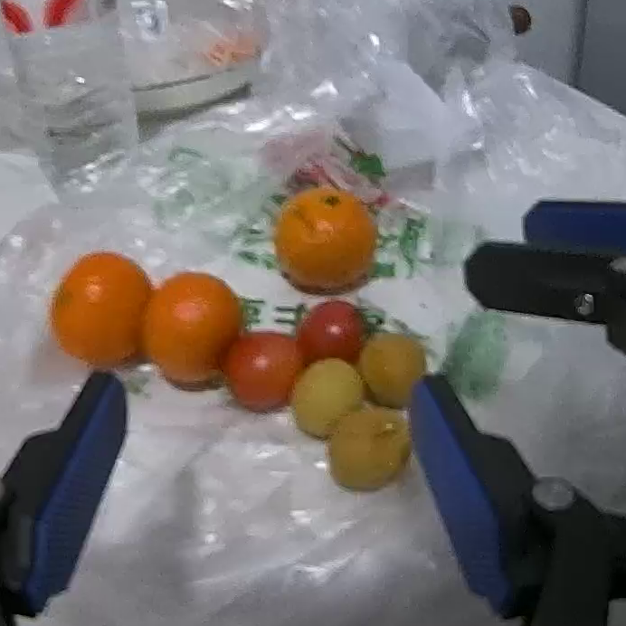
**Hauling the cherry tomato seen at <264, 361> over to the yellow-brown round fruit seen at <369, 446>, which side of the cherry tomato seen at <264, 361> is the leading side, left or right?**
right

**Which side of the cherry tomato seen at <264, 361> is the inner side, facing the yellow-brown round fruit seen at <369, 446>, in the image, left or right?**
right

